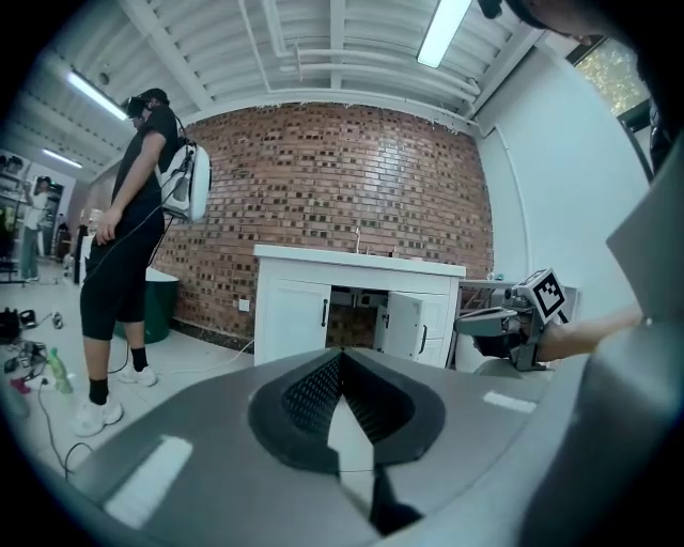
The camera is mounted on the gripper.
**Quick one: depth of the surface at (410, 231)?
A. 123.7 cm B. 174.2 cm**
A.

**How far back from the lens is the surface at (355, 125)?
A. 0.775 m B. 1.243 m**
B.

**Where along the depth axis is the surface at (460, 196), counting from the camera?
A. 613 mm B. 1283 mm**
B.

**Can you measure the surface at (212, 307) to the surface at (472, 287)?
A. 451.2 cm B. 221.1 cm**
B.

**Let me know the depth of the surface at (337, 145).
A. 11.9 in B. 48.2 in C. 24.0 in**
B.

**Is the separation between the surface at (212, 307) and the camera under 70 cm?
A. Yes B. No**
B.

